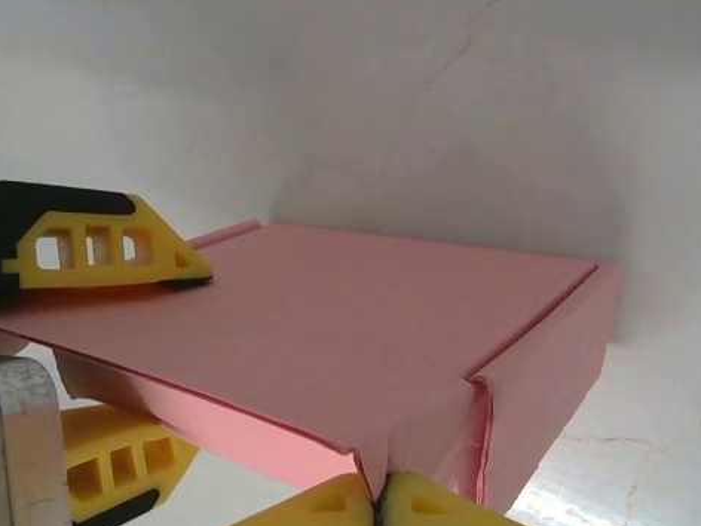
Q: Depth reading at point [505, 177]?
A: Its depth is about 218 millimeters.
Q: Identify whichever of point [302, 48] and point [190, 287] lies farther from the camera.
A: Point [302, 48] lies farther out.
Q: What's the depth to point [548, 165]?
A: 210 millimeters from the camera.
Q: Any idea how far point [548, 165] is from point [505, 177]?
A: Best guess: 16 millimeters.
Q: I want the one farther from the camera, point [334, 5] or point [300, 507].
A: Point [334, 5] is deeper.
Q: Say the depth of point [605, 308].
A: Roughly 191 millimeters.
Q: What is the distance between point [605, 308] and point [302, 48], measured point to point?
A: About 164 millimeters.
